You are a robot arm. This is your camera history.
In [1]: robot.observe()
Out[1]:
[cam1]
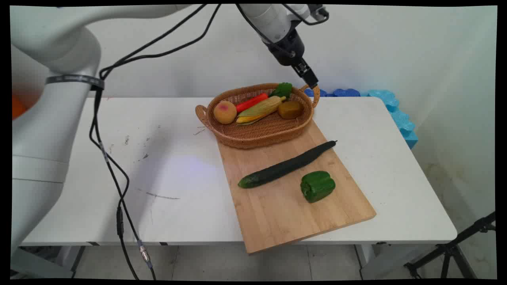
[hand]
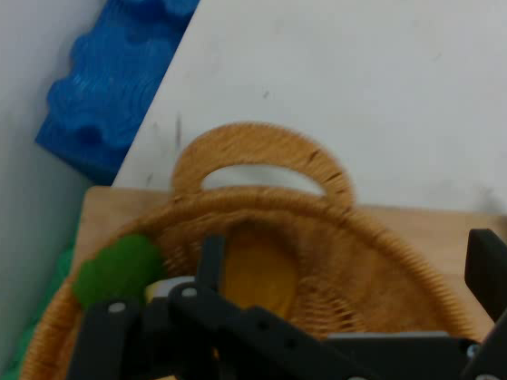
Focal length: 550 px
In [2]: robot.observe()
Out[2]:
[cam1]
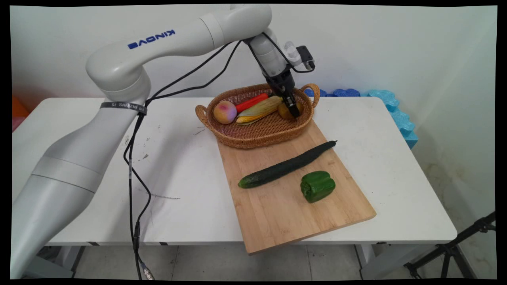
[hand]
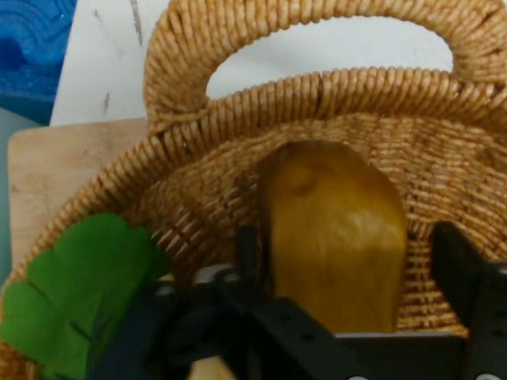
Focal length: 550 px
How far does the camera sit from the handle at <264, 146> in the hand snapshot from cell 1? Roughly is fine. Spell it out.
twenty-nine centimetres
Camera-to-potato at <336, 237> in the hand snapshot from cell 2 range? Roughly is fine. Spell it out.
eighteen centimetres
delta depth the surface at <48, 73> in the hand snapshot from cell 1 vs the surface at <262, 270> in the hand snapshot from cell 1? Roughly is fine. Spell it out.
twenty centimetres
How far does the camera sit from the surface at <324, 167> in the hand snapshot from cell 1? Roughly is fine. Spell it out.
thirty centimetres
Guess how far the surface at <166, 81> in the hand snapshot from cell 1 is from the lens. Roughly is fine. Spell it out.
forty-six centimetres
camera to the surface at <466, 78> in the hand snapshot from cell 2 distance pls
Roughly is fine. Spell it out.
sixteen centimetres
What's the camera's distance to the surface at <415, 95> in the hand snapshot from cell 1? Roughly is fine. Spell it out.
forty-three centimetres
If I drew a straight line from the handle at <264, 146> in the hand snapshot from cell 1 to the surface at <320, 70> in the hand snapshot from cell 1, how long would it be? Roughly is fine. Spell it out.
eighteen centimetres
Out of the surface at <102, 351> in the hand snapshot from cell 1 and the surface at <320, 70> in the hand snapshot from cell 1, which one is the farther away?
the surface at <320, 70> in the hand snapshot from cell 1
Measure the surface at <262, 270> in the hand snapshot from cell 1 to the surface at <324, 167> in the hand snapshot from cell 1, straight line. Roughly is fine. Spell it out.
eight centimetres
